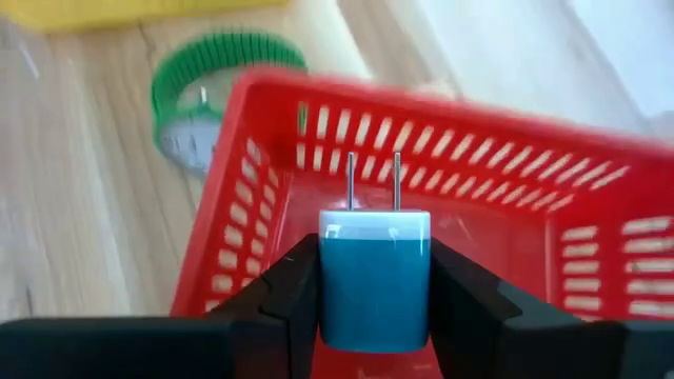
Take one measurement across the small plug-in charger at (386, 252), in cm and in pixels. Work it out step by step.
Actual span ≈ 2.7 cm
Edges: (320, 252), (429, 252)
Span in the image = 429 − 320 = 109 px
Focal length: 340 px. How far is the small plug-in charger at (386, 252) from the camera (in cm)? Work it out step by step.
Distance from the camera = focal length × actual span / span in the image = 340 × 2.7 / 109 = 8.4 cm
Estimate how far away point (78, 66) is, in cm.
15.8
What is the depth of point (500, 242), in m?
0.150
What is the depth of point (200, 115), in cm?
12.0
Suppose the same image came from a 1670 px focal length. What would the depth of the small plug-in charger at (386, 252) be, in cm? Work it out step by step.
Distance from the camera = focal length × actual span / span in the image = 1670 × 2.7 / 109 = 41.4 cm
